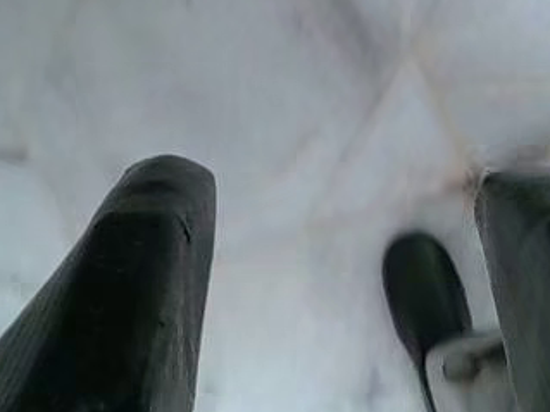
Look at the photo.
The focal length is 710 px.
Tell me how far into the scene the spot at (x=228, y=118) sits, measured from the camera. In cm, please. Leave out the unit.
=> 69
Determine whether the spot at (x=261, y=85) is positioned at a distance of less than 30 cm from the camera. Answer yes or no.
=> No
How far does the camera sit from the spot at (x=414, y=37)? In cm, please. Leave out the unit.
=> 67
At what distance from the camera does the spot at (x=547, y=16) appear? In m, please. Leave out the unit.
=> 0.65
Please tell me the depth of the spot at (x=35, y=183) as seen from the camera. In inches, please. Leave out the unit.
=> 28
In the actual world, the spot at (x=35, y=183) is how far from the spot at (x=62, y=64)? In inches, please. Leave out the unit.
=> 5
